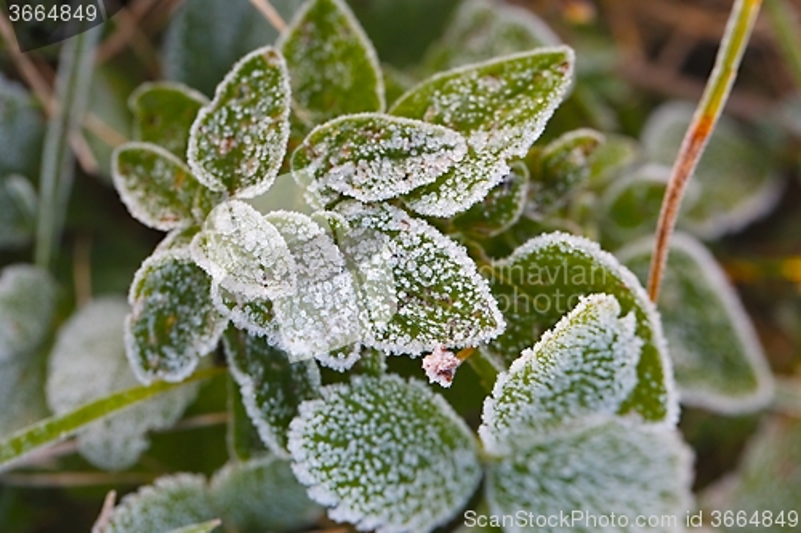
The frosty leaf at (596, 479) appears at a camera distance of 12 centimeters.
